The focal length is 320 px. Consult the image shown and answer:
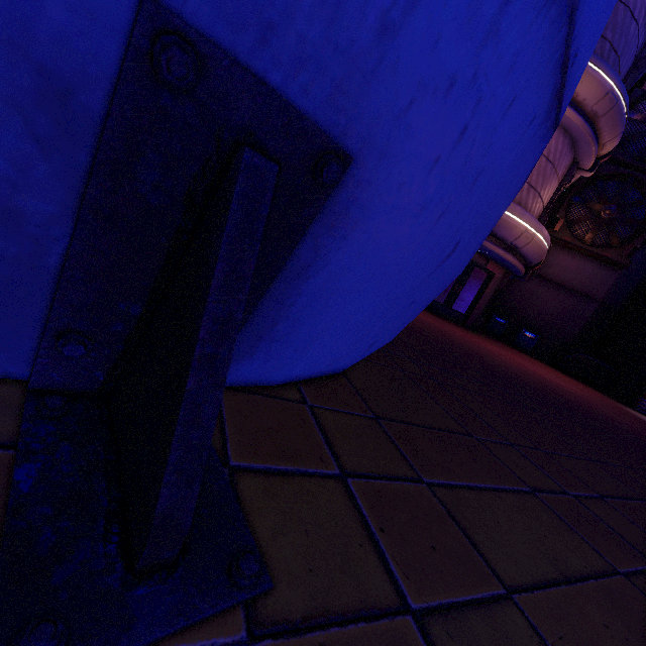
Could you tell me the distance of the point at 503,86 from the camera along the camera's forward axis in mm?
1015

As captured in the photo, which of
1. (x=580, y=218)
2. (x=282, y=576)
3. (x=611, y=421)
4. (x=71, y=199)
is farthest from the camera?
(x=580, y=218)

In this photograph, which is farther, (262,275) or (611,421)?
(611,421)

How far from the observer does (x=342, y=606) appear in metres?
0.77

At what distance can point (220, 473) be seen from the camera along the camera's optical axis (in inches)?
37.3

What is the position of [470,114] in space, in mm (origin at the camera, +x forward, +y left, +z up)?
(1001, -458, 646)

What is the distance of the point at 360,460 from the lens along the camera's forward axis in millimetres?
1351

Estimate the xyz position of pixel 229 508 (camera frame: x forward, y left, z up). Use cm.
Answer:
(86, 25, -49)

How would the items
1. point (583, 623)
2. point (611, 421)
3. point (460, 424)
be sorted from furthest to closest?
point (611, 421) → point (460, 424) → point (583, 623)

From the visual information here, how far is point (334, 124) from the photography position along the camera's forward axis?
76cm

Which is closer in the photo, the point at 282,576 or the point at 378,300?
the point at 282,576

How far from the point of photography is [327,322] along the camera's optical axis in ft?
4.39

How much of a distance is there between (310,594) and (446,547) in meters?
0.58

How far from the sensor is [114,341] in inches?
33.7

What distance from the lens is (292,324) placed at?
4.04 feet

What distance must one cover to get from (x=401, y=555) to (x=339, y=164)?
3.69 feet

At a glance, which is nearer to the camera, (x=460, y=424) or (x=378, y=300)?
(x=378, y=300)

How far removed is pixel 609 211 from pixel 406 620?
21504 mm

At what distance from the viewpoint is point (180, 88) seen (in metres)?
0.55

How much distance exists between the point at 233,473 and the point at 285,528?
0.22 meters

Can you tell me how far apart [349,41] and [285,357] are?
1039mm

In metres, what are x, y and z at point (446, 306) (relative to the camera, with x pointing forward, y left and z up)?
(13.52, -5.17, 0.70)

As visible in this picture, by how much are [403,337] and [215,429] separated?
381cm
